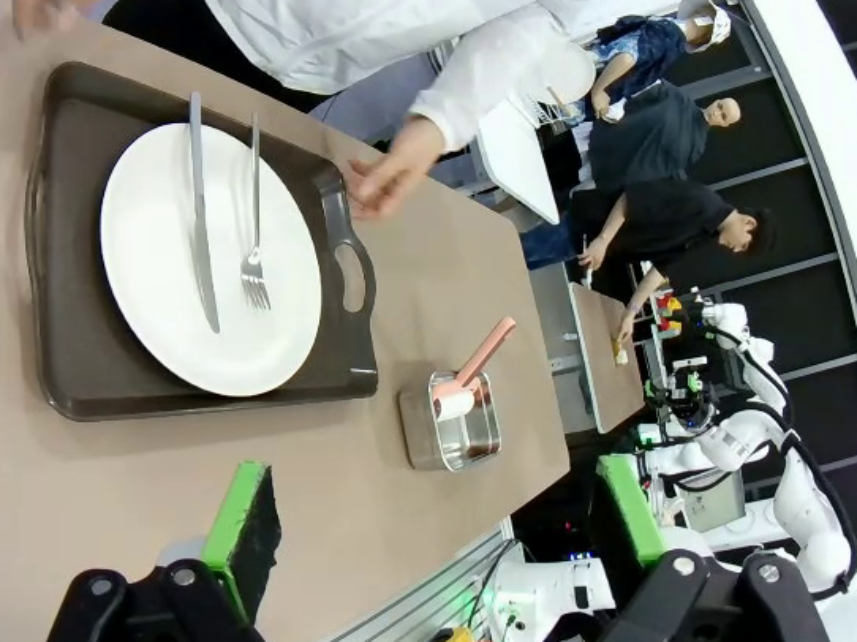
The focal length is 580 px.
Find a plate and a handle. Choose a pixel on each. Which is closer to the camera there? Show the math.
Plate: pixel (261, 345), depth: about 51.1 cm
Handle: pixel (508, 324), depth: about 72.5 cm
Compare the depths: 51.1 < 72.5
Closer: plate
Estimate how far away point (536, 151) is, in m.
1.84
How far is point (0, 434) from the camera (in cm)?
29.6
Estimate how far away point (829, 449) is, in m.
3.53
